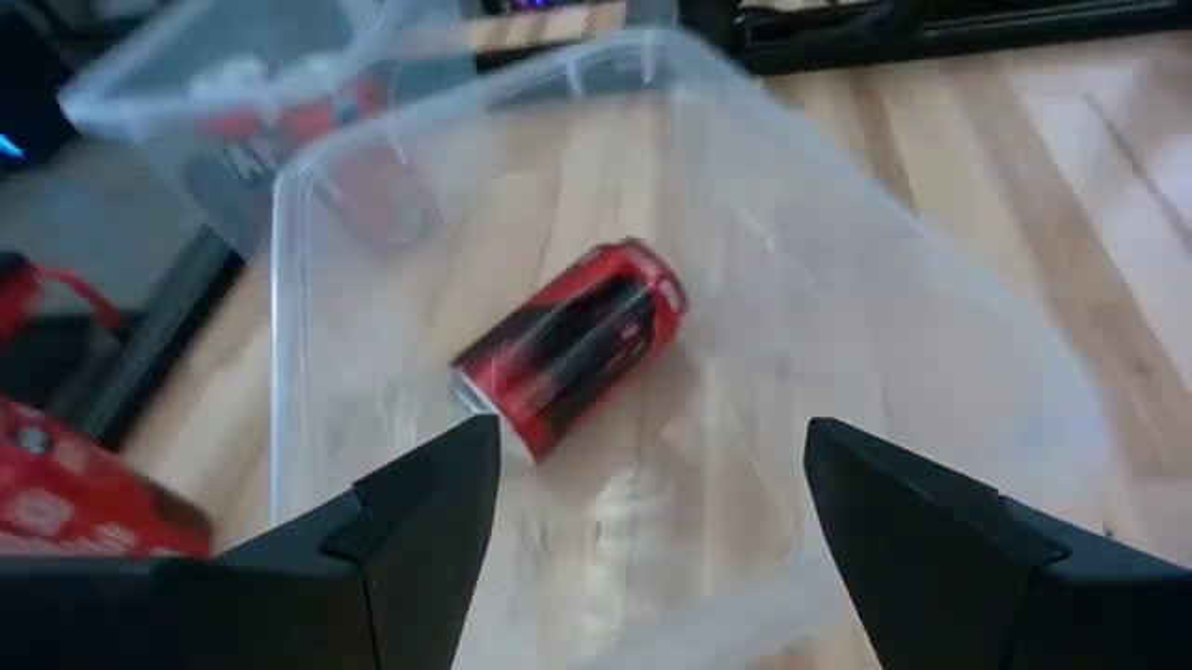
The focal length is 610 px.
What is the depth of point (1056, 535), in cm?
6.4
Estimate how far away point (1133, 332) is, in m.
0.297
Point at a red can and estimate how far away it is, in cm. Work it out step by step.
Location: (552, 360)
Opposite edges: (534, 296), (615, 386)
Apparent size = sqrt((615 - 534)^2 + (386 - 296)^2) = 121 px
Actual size: about 5.8 cm
Distance from the camera = focal length * actual size / apparent size = 610 * 5.8 / 121 = 29.2 cm
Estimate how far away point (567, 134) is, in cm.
50.4
